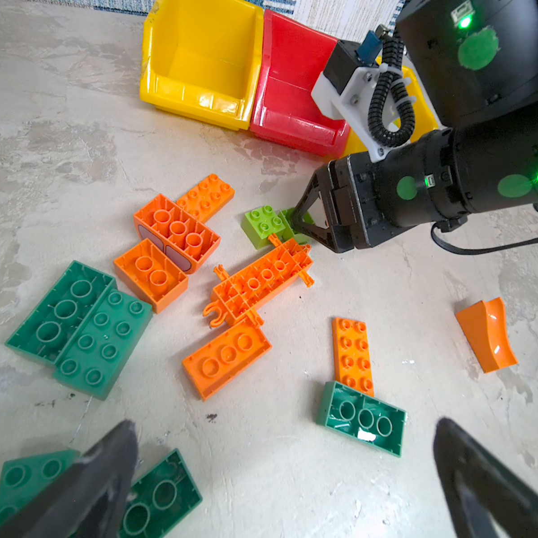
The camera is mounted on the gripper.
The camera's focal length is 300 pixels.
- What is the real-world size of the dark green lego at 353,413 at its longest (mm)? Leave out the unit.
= 69
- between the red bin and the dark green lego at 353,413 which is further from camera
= red bin
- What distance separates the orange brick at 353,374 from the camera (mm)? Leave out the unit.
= 261
